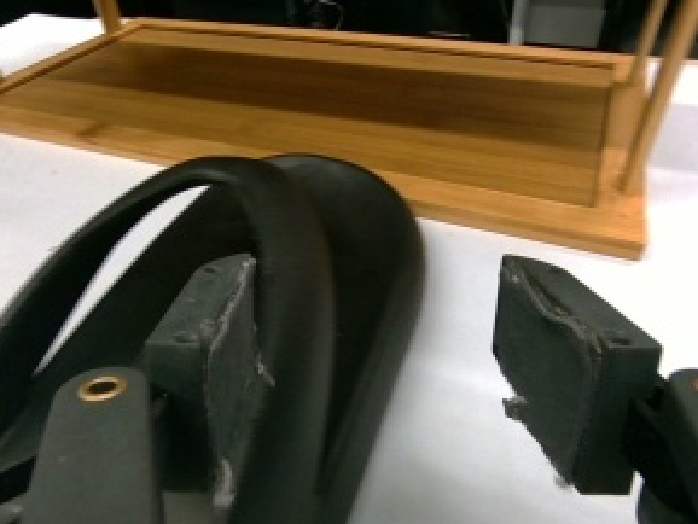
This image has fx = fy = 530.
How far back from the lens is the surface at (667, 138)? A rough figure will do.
30 cm
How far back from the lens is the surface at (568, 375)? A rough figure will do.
8 cm
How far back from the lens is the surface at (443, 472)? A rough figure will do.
16 cm
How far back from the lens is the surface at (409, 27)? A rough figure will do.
166 cm
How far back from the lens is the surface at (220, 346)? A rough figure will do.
7 cm
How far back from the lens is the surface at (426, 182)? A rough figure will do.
26 cm
